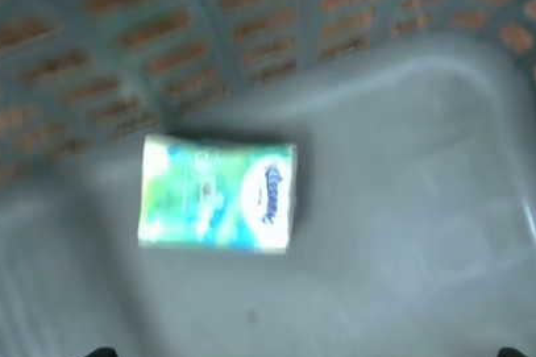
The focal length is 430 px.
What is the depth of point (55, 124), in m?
0.190
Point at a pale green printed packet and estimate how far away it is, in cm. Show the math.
Location: (216, 190)
Edge pixels: (142, 189), (293, 199)
Size in the image = √((293 − 142)² + (199 − 189)²) = 151 px
Actual size ≈ 7.3 cm
Distance from the camera = focal length × actual size ÷ size in the image = 430 × 7.3 ÷ 151 = 20.8 cm
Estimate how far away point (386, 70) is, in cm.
22.3
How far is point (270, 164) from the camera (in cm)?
20.5
